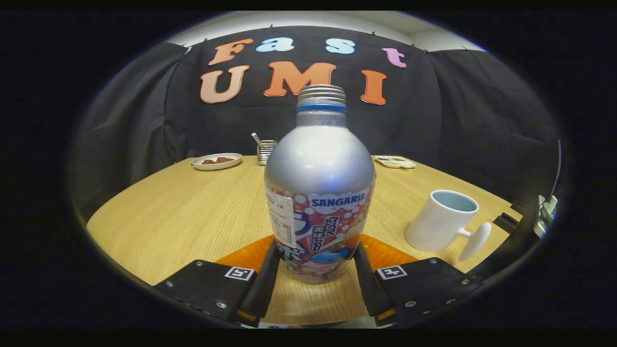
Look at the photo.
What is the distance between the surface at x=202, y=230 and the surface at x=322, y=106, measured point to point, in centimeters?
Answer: 23.8
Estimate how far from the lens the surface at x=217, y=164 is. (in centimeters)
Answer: 48.7
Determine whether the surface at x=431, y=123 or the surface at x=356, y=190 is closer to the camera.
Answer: surface at x=356, y=190
